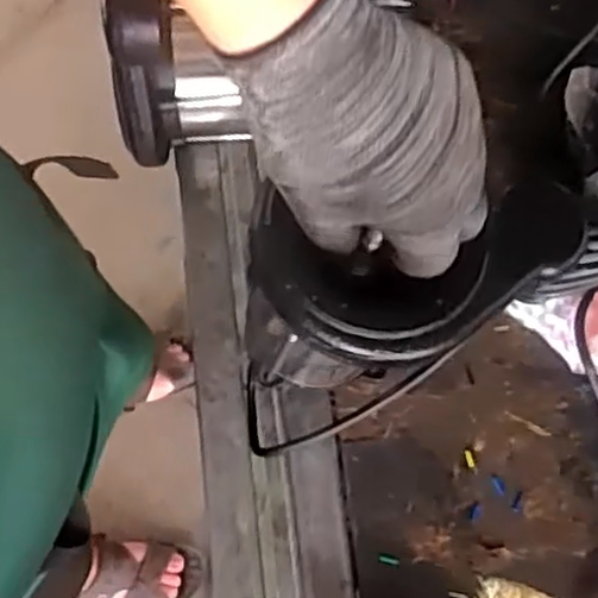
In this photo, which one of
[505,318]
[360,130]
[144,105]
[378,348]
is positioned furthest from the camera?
[505,318]

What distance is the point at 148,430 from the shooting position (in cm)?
136.0

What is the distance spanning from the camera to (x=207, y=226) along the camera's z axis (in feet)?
2.20

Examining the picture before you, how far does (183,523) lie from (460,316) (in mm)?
1010

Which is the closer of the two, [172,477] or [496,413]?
[496,413]

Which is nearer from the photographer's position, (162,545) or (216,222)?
(216,222)

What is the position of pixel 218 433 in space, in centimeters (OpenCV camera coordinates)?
(-6.0, 10.0, 62.2)

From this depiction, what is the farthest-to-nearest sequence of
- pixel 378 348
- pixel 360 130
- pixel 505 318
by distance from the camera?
pixel 505 318, pixel 378 348, pixel 360 130

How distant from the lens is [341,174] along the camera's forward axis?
0.35 metres

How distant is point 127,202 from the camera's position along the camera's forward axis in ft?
5.00

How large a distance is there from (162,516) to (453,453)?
0.81 metres

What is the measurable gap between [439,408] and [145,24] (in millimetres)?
337

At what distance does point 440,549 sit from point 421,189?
0.34m

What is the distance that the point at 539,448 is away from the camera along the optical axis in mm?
628

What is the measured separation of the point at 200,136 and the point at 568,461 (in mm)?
380

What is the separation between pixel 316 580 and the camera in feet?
1.93

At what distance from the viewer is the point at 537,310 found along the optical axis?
63.4 centimetres

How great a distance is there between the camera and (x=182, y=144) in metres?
0.68

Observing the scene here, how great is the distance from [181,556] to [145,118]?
909mm

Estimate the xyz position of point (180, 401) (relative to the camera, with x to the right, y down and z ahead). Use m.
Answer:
(-0.195, 0.168, 1.374)

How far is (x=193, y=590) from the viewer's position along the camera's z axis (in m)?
1.34

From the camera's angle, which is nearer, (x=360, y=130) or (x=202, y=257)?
(x=360, y=130)

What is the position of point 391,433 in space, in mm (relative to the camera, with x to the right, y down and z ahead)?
(69, 101, 624)
